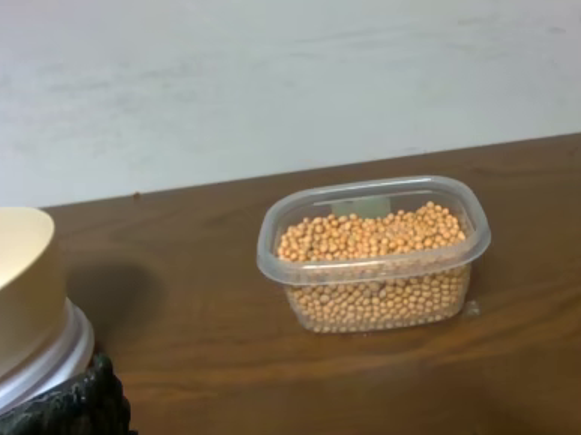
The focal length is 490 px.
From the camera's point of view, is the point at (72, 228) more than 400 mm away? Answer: Yes
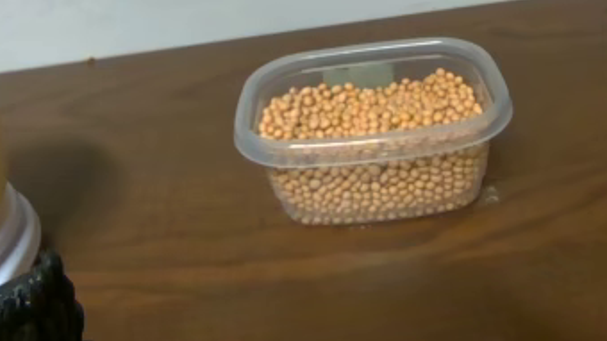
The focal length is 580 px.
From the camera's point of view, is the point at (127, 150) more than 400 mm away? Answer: Yes
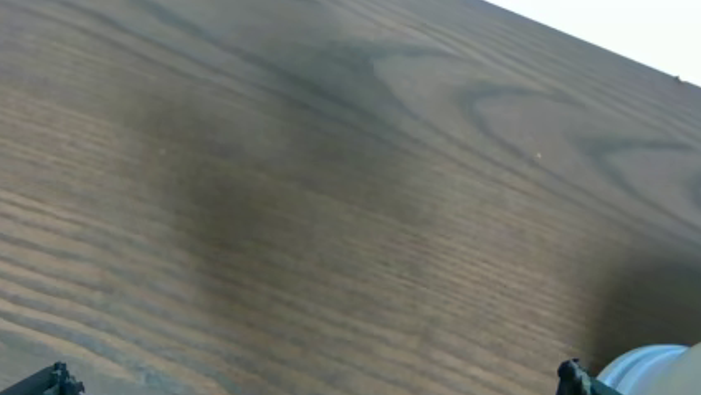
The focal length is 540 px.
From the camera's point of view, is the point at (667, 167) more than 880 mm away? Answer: No
